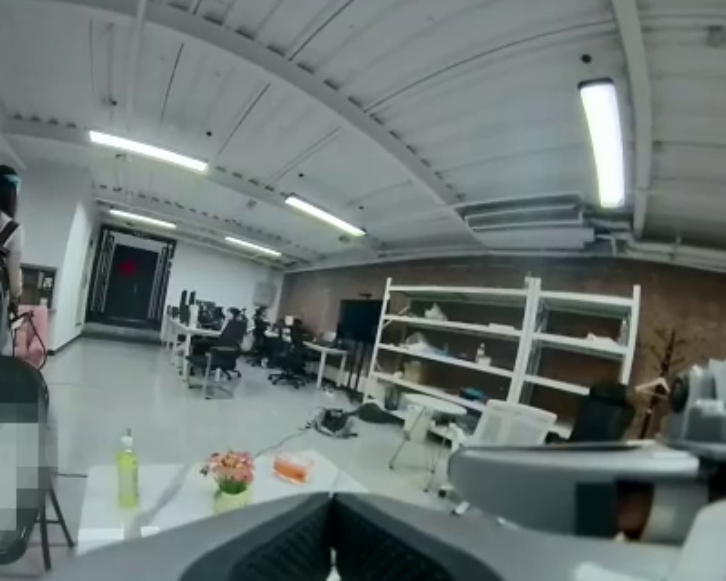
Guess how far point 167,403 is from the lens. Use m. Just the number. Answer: 2.19
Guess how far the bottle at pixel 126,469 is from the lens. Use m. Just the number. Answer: 0.46
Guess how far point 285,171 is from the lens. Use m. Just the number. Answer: 3.31
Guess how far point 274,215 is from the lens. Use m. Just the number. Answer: 4.70
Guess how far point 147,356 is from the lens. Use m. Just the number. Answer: 3.80
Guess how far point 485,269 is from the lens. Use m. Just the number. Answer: 3.76
